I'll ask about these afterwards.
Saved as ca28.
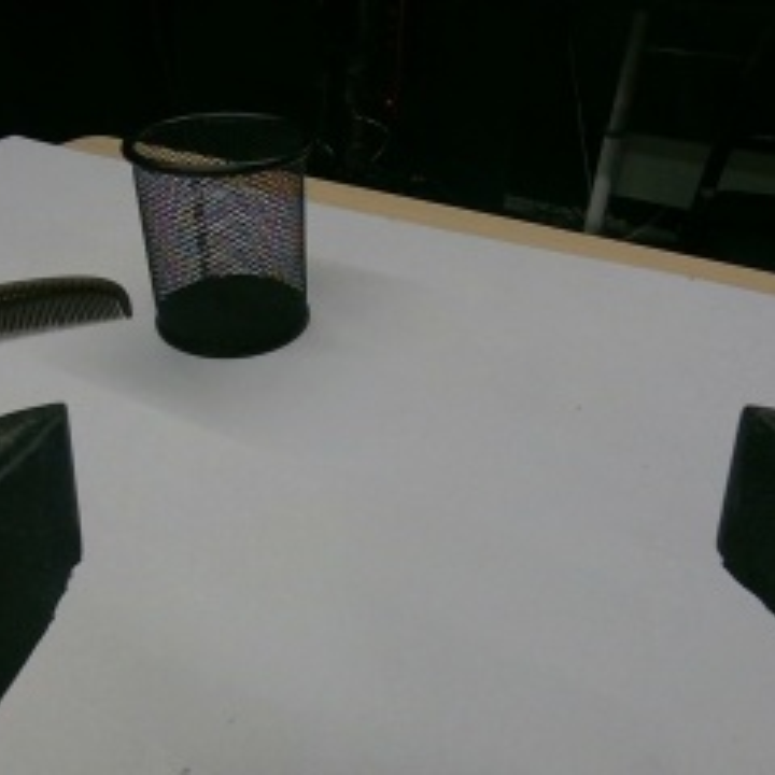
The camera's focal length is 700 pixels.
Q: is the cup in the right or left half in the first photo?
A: Left
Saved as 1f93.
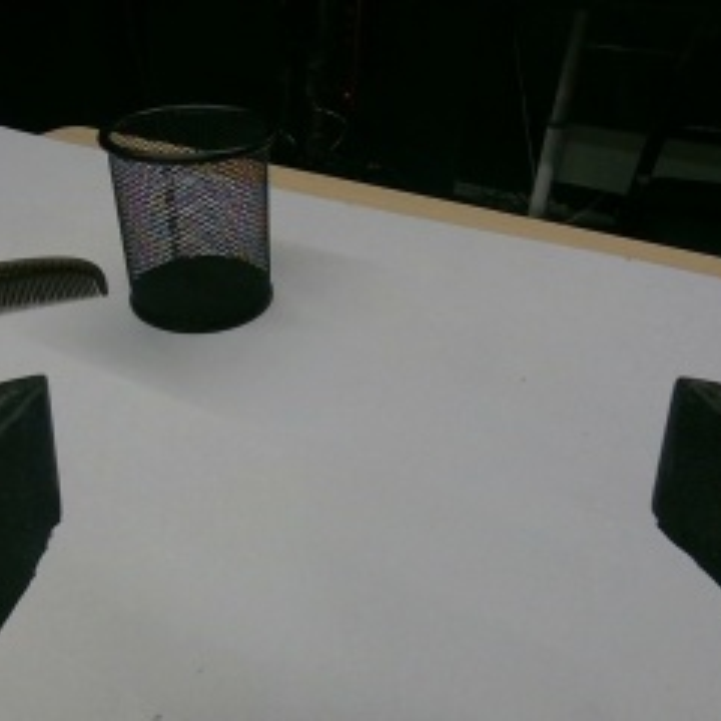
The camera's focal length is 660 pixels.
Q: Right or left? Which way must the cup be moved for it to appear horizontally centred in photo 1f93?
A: Right
